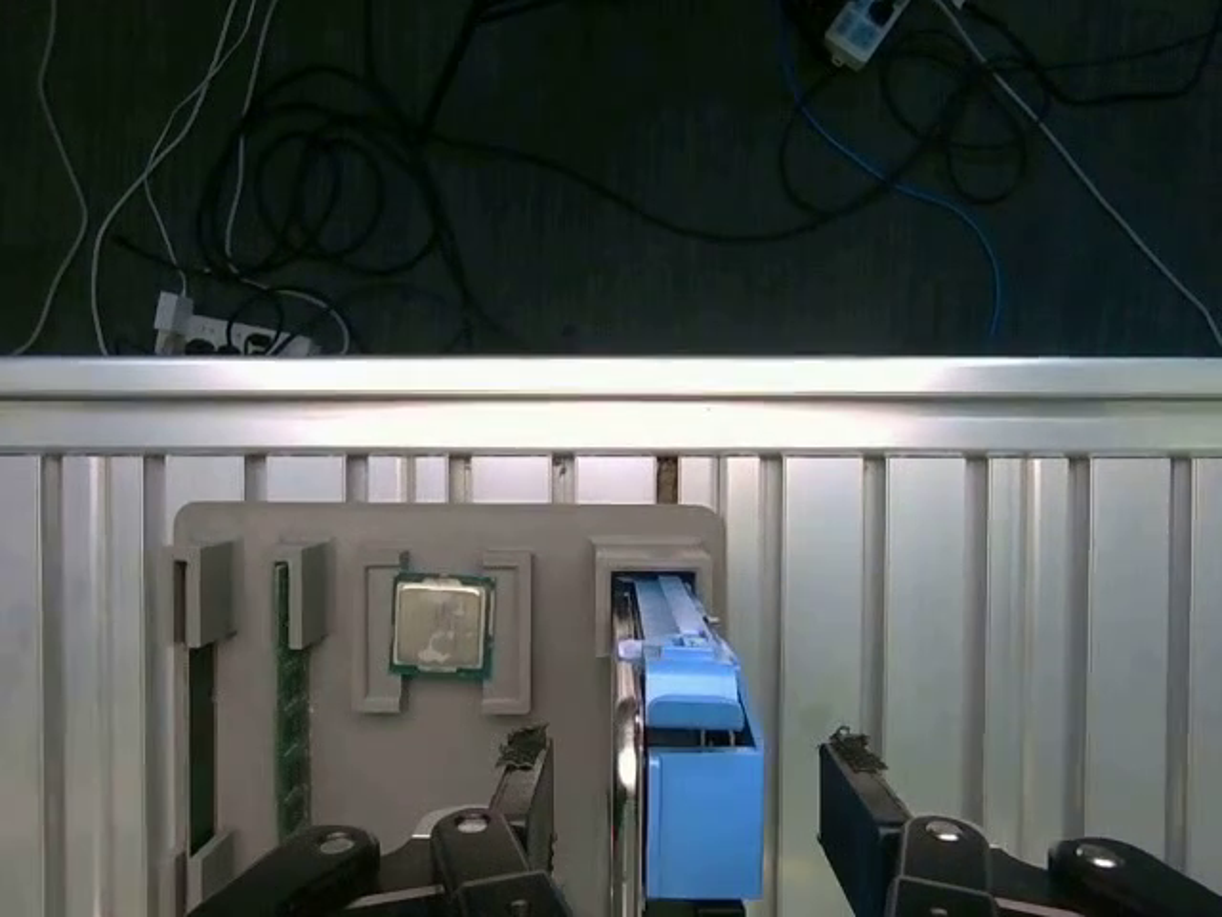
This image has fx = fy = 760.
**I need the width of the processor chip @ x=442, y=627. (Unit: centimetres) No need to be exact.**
4 centimetres

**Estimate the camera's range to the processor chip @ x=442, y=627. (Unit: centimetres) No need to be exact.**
27 centimetres

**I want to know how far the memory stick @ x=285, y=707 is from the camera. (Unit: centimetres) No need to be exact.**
26 centimetres

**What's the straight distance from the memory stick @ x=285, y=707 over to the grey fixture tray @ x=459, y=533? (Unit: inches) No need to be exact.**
3 inches

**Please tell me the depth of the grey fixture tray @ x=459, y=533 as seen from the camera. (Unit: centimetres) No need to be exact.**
28 centimetres

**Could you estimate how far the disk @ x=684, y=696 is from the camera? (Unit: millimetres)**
135 millimetres

